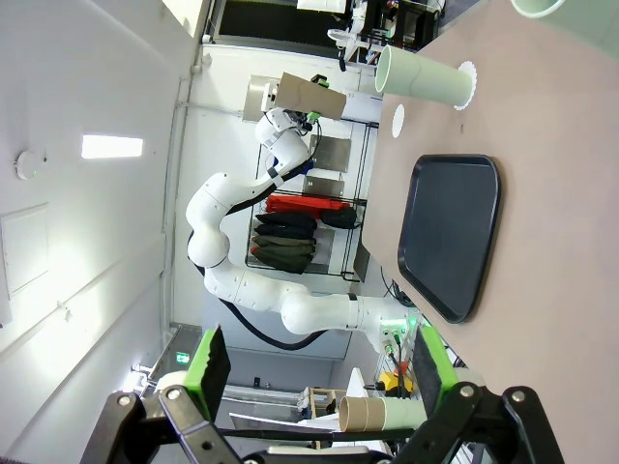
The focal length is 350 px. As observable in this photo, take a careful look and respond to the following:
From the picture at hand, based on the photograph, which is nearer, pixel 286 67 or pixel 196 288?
pixel 286 67

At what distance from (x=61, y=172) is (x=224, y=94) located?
2577 millimetres

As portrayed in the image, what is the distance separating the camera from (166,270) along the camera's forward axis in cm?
452.1

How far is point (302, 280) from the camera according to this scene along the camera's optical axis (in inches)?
172.76

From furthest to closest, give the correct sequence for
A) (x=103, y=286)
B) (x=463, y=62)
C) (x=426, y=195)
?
(x=103, y=286), (x=426, y=195), (x=463, y=62)

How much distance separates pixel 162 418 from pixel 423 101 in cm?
82.3

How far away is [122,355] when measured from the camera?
3395mm

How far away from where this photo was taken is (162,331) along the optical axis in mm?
4630

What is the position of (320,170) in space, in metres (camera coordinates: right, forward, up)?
(0.101, 4.328, 0.939)

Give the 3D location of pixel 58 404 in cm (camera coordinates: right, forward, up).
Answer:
(-212.4, 214.6, -133.2)

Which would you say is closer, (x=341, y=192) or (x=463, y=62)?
(x=463, y=62)

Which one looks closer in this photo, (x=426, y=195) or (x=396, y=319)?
(x=426, y=195)

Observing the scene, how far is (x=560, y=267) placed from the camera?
1.014 feet

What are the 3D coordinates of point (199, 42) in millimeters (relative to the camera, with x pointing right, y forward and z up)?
(-1514, 3967, 2726)

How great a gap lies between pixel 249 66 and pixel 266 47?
355 millimetres

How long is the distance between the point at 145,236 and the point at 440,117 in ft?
12.510

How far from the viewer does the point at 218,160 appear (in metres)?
4.298

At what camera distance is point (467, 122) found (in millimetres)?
542

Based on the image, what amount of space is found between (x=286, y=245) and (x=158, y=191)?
67.31 inches

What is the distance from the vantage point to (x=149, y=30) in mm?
2814

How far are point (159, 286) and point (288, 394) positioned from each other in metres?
2.390

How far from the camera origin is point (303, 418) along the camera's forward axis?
3.368m

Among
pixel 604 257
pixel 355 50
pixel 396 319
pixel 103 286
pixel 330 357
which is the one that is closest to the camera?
pixel 604 257
